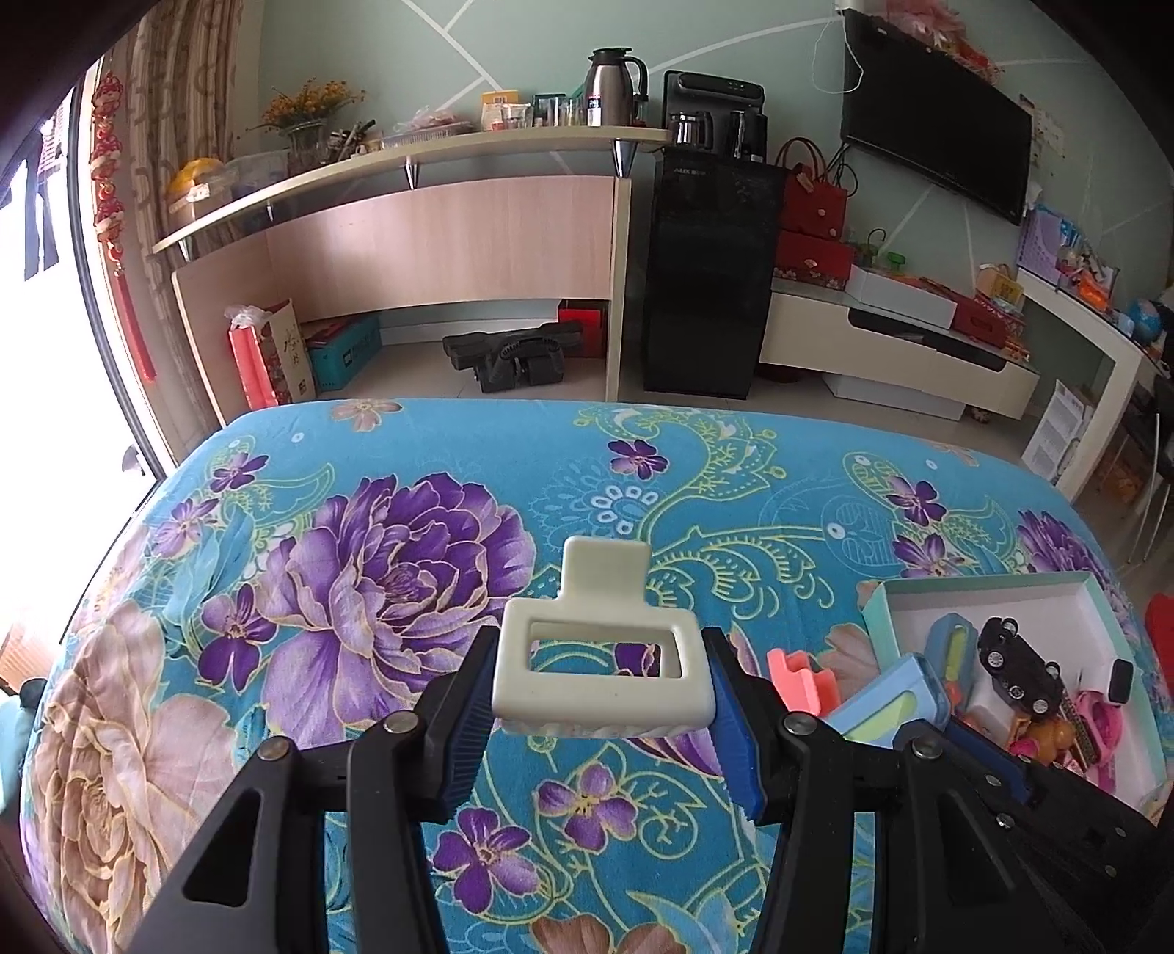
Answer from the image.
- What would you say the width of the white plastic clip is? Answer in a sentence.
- A grasp on the white plastic clip requires a jaw opening of about 4.9 cm.
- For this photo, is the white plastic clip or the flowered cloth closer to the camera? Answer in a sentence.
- When the white plastic clip and the flowered cloth are compared by distance to the camera, the closer is the white plastic clip.
